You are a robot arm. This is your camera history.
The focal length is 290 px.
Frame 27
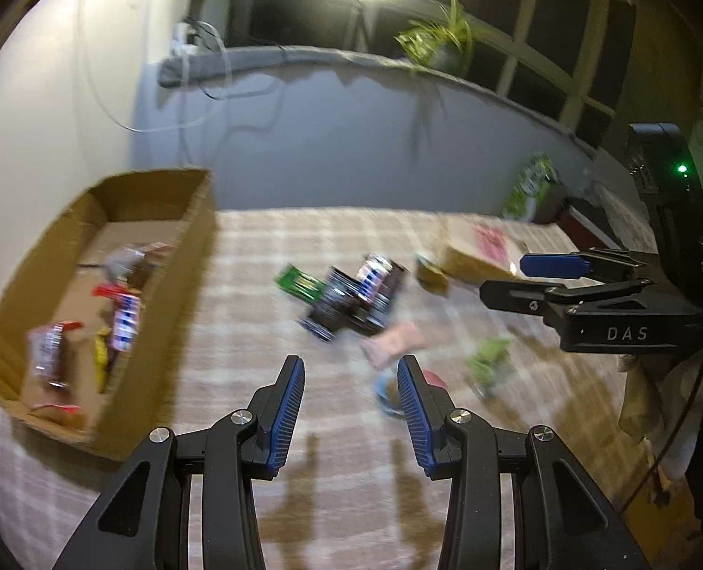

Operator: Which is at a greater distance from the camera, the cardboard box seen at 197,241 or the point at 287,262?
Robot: The point at 287,262, it's more distant.
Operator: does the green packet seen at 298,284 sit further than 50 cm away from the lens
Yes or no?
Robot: No.
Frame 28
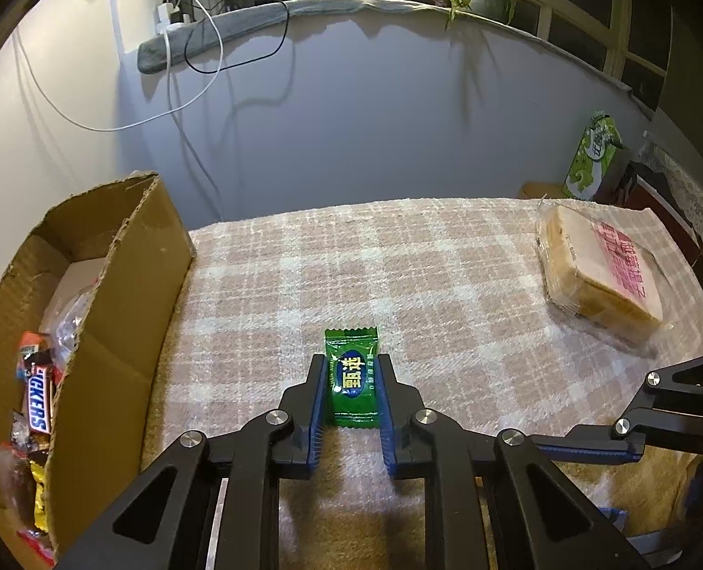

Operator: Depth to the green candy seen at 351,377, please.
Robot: 11.7 cm from the camera.
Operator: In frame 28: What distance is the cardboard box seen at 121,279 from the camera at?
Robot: 9.4 cm or so.
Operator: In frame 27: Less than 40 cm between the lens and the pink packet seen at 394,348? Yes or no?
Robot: Yes.
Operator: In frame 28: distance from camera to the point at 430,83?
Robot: It's about 46.5 cm away.
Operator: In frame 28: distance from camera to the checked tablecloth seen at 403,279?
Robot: It's roughly 16.1 cm from the lens.
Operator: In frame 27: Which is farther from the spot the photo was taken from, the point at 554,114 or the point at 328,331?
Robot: The point at 554,114 is the more distant one.
